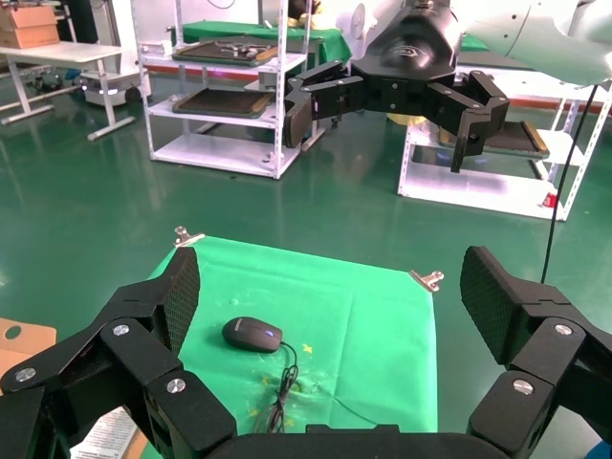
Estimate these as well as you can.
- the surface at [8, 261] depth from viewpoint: 199.3 cm
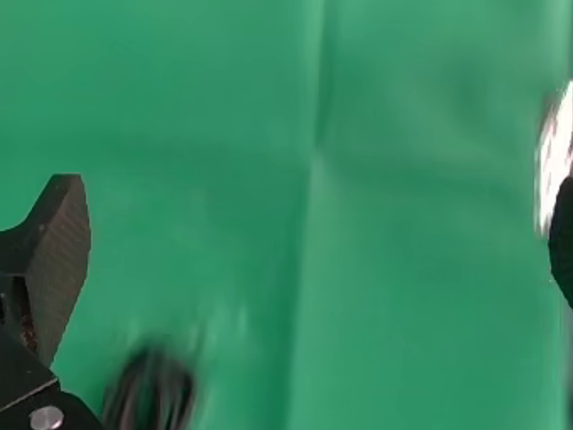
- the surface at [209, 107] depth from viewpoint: 42.3 cm
